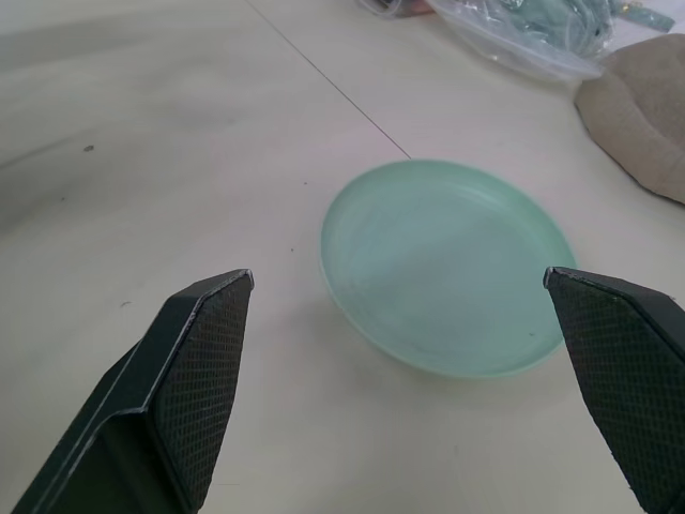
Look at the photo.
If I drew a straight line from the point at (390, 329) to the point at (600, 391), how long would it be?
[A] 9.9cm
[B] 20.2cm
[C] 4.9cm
B
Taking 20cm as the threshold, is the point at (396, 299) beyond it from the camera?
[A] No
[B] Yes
B
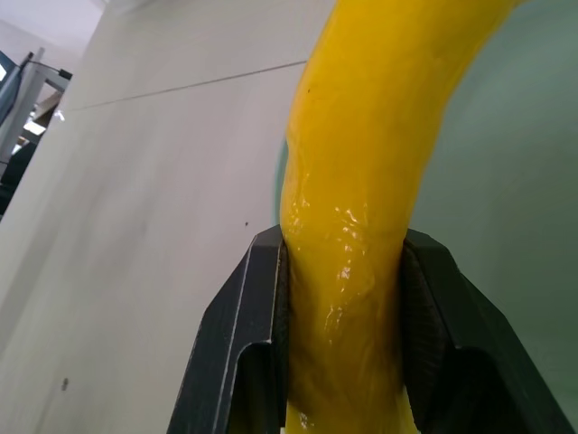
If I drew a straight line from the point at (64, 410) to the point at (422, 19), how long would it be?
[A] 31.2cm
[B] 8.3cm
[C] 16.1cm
A
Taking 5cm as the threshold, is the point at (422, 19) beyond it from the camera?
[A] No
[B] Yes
B
